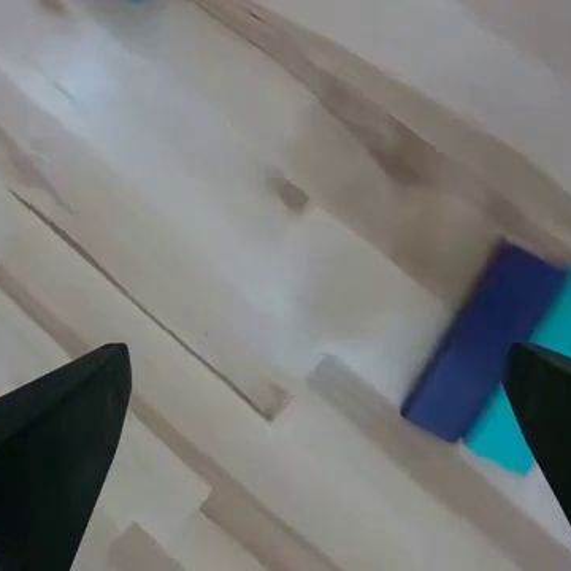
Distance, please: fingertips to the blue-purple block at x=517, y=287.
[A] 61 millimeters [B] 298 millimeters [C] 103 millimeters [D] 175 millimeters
C

